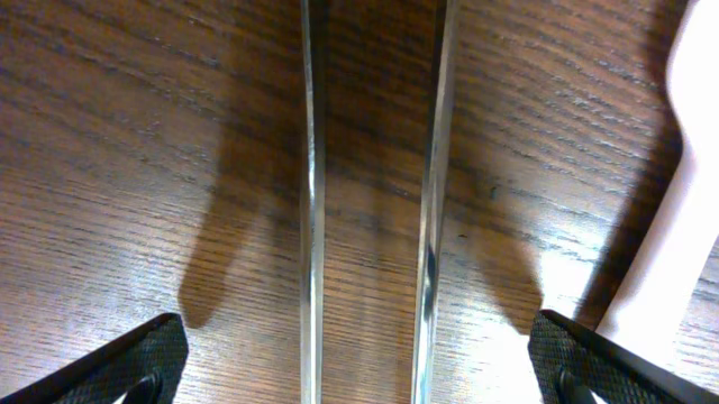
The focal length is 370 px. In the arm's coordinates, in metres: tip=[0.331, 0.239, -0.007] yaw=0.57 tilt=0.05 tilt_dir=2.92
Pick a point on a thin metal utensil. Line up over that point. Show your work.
Thin metal utensil: pixel (443, 38)
Where the gripper would land: (357, 320)
Offset right in the image ≈ 0.016 m
Offset up in the image ≈ 0.070 m
Image right, in the arm's axes = (cos(yaw), sin(yaw)) = (cos(0.57), sin(0.57)) = (0.842, 0.540)
Image up, in the arm's axes = (-sin(yaw), cos(yaw)) = (-0.540, 0.842)
Move = offset right × image right + offset up × image up = 0.016 × (0.842, 0.540) + 0.070 × (-0.540, 0.842) = (-0.024, 0.068) m
New position = tip + move = (0.331, 0.239) + (-0.024, 0.068) = (0.307, 0.307) m
Length of the move = √((-0.024)² + 0.068²) = 0.072 m
Already lined up (within 0.02 m)? 0.072 ≥ 0.02, so no
